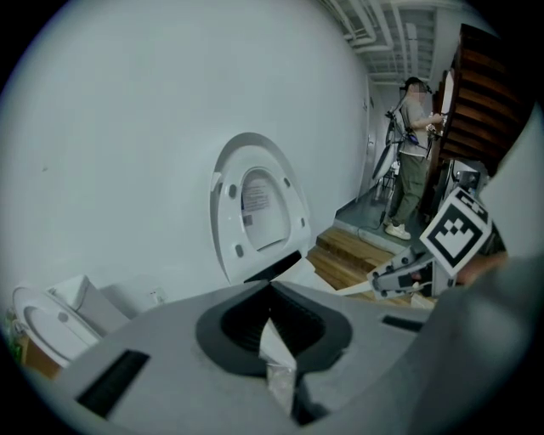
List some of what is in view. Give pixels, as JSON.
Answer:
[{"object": "thin white scrap", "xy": [274, 340]}]

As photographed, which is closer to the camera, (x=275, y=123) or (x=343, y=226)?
(x=275, y=123)

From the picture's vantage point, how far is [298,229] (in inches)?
20.49

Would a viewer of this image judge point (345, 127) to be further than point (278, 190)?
Yes

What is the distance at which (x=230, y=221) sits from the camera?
0.360 meters

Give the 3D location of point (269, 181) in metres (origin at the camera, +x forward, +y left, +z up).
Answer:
(0.490, 0.005, 0.141)

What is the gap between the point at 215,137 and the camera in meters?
0.383

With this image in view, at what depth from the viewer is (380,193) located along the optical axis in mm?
2748

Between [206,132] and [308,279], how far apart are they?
29.34 inches

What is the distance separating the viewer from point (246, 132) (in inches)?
14.96

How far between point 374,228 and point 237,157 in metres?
1.532

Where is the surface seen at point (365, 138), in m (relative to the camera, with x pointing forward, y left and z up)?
(1.493, -1.423, 1.182)

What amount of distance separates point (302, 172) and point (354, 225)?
3.196 feet

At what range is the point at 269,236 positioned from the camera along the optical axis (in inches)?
21.10

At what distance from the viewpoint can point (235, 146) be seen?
1.284 feet

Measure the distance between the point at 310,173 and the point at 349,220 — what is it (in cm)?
93.6

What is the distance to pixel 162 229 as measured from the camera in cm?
36.6

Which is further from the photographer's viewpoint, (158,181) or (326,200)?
(326,200)
